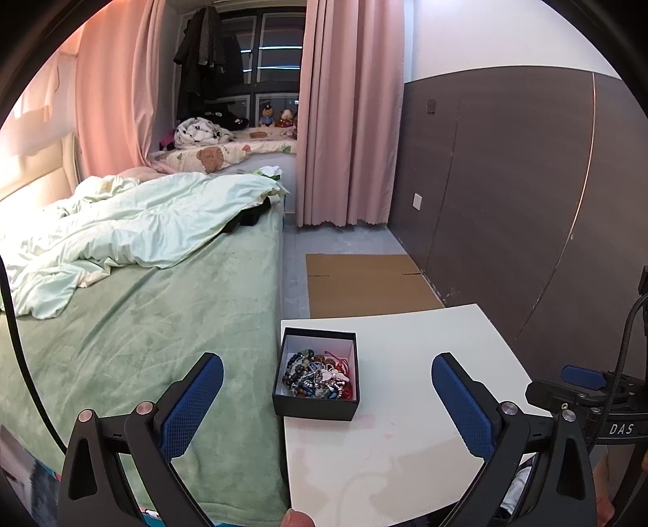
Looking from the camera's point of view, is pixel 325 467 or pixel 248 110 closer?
pixel 325 467

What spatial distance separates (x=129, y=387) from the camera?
284 mm

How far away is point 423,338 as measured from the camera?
0.434 m

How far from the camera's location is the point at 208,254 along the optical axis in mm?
636

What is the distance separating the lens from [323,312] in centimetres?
114.4

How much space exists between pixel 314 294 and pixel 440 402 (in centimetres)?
96.1

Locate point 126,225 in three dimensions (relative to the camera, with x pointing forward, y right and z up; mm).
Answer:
(626, -674, 190)

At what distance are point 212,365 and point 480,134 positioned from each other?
3.955 ft

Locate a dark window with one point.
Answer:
[259, 52]

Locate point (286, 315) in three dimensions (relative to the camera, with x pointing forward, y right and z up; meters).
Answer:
(1.110, -0.179, -0.154)

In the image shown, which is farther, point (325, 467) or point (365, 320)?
point (365, 320)

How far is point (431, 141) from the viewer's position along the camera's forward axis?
1186 mm

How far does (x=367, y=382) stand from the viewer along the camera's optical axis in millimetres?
359

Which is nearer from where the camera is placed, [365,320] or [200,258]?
[365,320]

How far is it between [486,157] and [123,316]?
4.346ft

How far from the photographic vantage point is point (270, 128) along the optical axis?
6.963ft

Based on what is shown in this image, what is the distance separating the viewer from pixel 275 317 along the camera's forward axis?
1.609 ft

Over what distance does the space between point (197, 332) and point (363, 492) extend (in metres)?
0.375
